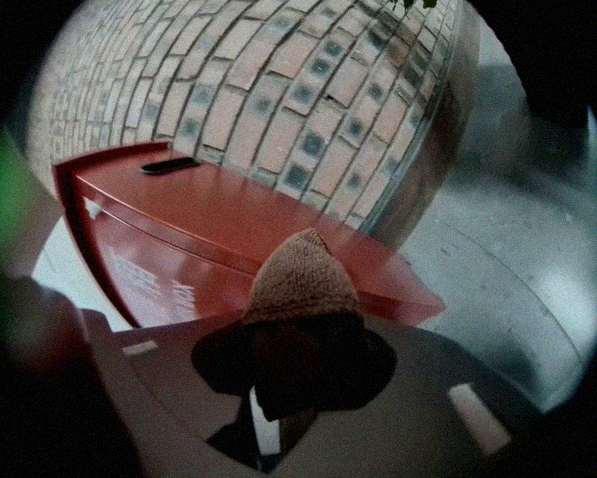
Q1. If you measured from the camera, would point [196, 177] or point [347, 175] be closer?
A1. The nearer one is point [196, 177].

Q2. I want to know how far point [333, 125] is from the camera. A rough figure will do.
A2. 0.23 metres.

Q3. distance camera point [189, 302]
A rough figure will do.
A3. About 0.11 metres from the camera.

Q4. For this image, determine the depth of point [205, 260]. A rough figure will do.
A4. 0.08 metres or so.

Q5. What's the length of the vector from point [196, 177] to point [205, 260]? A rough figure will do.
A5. ~0.11 metres

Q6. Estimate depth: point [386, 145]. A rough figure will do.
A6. Depth: 0.26 metres.

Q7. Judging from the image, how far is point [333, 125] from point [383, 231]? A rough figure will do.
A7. 0.28 metres or so.

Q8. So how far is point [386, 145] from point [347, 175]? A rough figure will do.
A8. Just about 0.12 metres.

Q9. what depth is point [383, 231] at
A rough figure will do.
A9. Depth: 0.34 metres.

